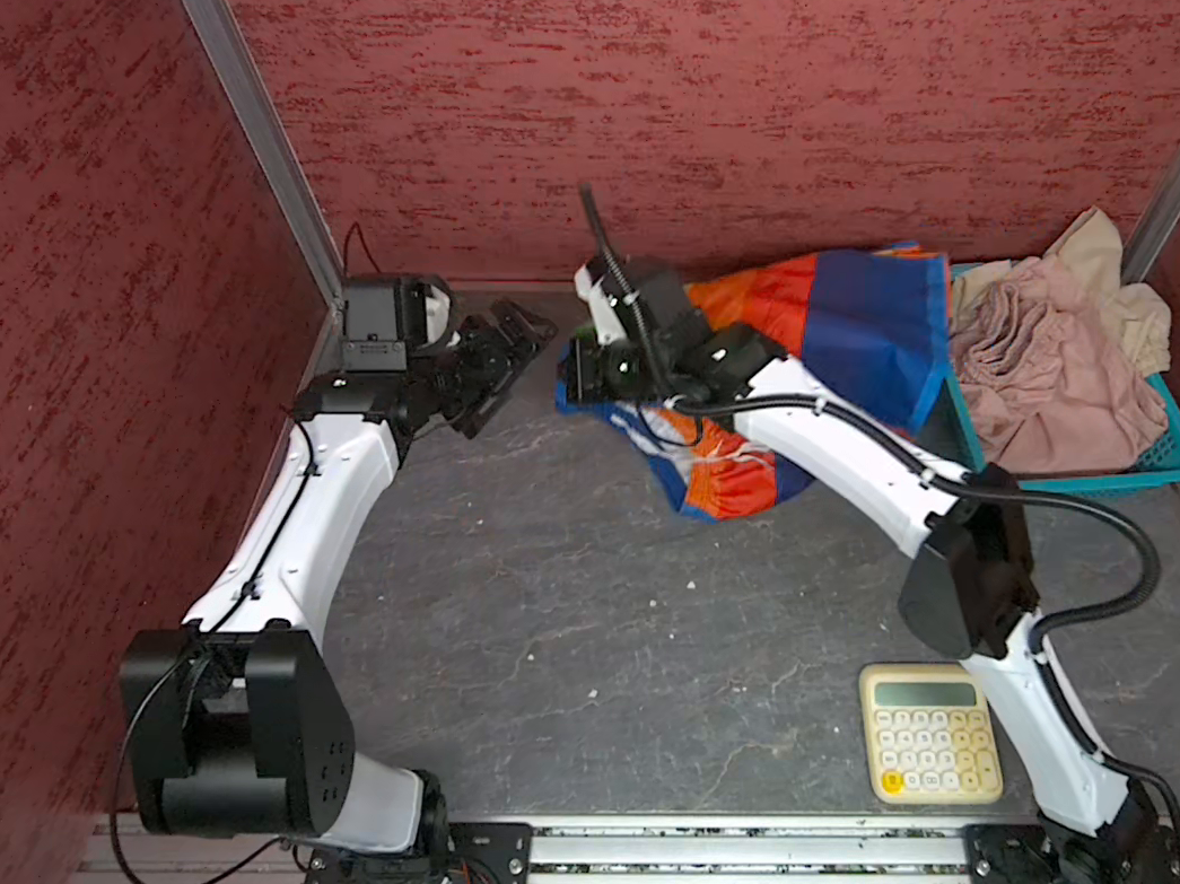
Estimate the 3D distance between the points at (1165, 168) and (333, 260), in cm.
120.3
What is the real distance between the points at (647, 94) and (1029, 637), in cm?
74.8
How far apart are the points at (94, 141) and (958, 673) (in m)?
1.008
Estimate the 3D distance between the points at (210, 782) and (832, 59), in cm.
91.7
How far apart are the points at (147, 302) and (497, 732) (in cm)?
57.2
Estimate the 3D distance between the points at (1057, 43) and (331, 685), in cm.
100.4
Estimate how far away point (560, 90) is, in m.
1.020
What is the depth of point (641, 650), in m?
0.887
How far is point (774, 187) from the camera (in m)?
1.139
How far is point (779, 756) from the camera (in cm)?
81.9
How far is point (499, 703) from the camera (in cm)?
85.5
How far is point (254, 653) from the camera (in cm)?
42.4
